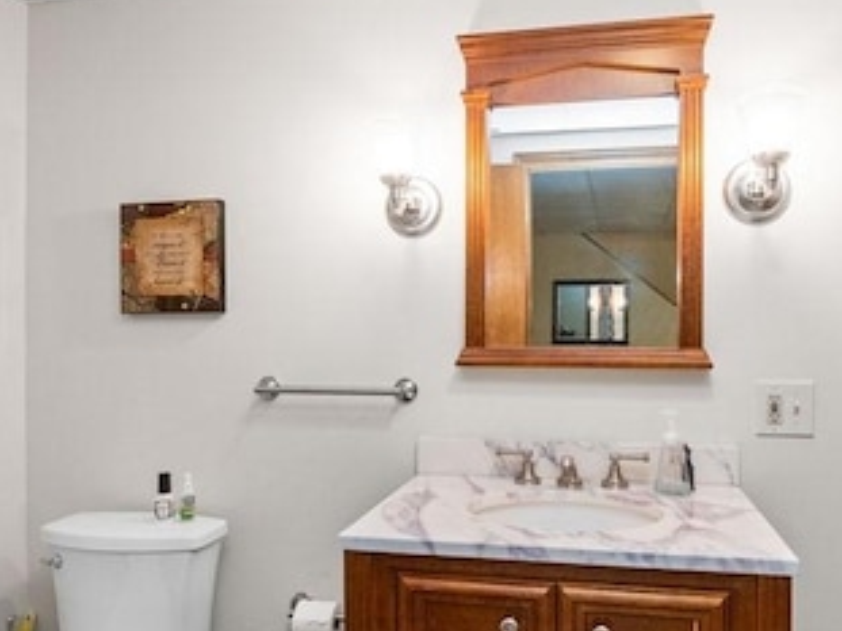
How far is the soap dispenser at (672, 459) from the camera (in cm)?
160.1
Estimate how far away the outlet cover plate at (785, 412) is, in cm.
163.9
